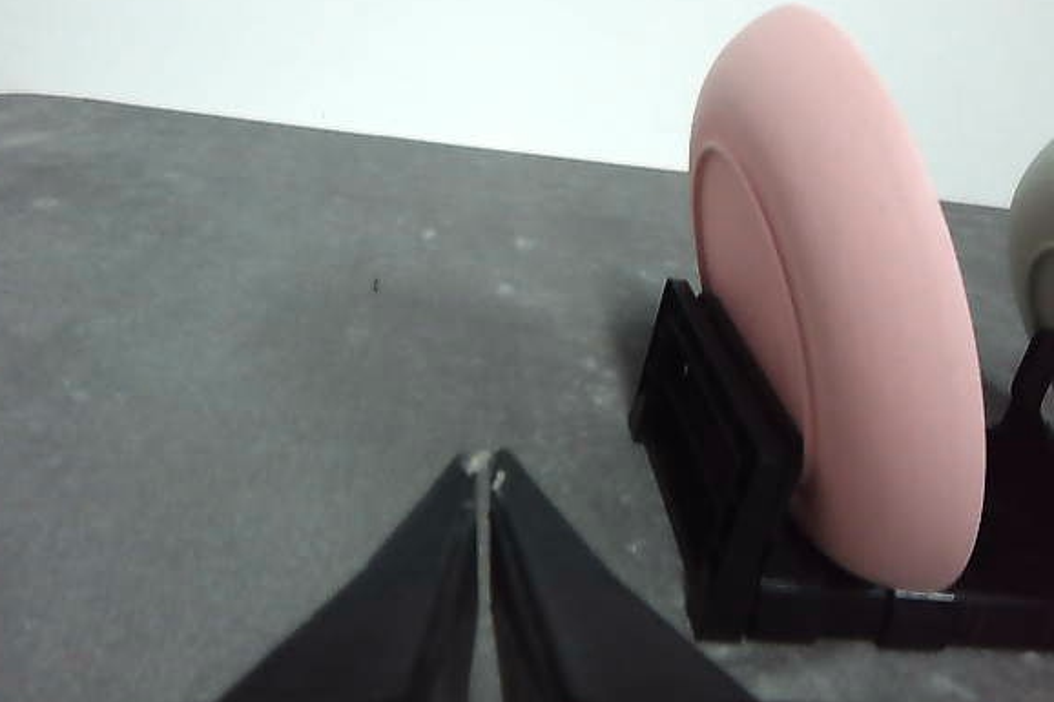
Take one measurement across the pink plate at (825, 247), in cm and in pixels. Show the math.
Real size ≈ 17.6 cm
Edges: (738, 36), (954, 578)
Size in the image = √((954 - 738)² + (578 - 36)²) = 583 px
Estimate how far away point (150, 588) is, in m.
0.27
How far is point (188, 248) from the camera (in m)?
0.49
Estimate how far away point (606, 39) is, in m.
0.68
